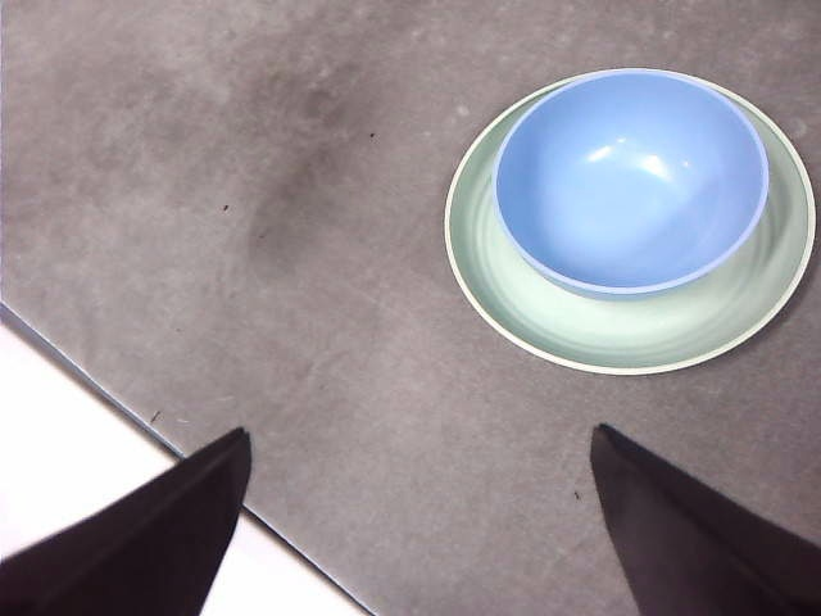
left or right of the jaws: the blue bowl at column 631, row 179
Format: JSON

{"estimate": "right"}

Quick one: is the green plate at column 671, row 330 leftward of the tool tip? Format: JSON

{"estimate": false}

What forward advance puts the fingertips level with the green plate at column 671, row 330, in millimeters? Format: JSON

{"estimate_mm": 189}

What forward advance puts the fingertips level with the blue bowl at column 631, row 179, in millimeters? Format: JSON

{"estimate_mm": 265}

